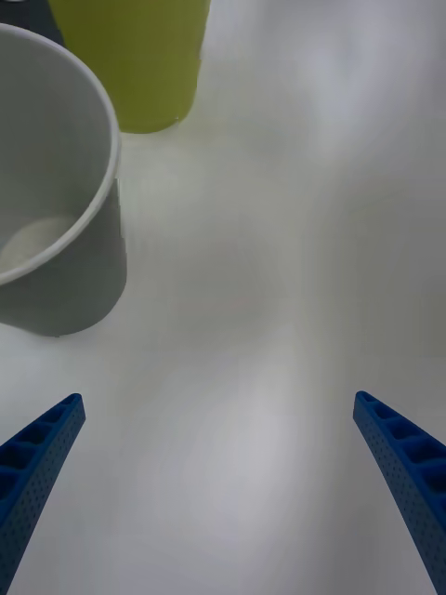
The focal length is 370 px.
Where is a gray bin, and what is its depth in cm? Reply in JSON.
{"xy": [56, 185], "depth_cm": 43.3}
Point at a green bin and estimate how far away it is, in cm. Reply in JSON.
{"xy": [129, 55], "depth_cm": 40.3}
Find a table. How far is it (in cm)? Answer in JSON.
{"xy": [297, 279], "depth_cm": 48.4}
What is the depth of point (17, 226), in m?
0.454
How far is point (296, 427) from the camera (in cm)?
42.5
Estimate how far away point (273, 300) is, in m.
0.471
